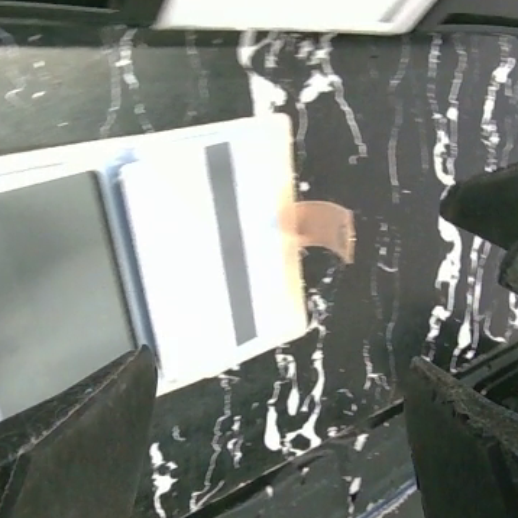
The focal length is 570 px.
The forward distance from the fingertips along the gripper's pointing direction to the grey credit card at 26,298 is 3.3 centimetres.
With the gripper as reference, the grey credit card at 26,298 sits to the left.
